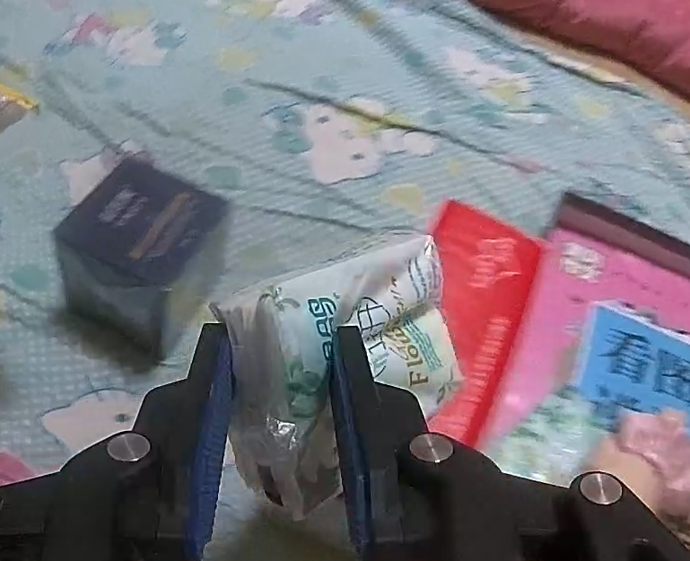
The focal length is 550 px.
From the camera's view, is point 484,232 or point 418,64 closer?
point 484,232

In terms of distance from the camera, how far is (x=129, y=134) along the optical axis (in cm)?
38.0

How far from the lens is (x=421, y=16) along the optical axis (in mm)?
524

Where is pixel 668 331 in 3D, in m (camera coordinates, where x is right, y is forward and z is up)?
(0.237, 0.357, -0.045)

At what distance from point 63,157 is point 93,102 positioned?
58 millimetres

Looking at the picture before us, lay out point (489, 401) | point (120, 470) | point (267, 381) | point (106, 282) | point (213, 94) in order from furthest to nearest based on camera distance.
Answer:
point (213, 94)
point (106, 282)
point (489, 401)
point (267, 381)
point (120, 470)

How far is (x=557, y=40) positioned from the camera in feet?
1.851

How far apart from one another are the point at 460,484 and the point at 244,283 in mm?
288

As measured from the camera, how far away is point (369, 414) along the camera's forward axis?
3.62 inches

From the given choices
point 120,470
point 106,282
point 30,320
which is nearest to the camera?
point 120,470

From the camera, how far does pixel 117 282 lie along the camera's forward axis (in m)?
0.265

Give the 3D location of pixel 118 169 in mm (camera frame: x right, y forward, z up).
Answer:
(-130, 295, 62)

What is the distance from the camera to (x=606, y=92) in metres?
0.502

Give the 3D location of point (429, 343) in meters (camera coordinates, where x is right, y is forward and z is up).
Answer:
(0.022, 0.143, -0.017)

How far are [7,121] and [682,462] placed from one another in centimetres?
33.7

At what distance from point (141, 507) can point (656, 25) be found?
66.8 centimetres

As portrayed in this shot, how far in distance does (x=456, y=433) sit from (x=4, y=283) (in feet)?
0.908

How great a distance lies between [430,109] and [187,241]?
0.267m

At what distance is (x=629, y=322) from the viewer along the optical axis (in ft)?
1.176

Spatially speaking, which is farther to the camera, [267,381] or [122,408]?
[122,408]

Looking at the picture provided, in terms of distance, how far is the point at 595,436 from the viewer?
10.17 inches

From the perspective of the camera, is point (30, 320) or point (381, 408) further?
point (30, 320)

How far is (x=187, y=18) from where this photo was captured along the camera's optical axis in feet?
1.499
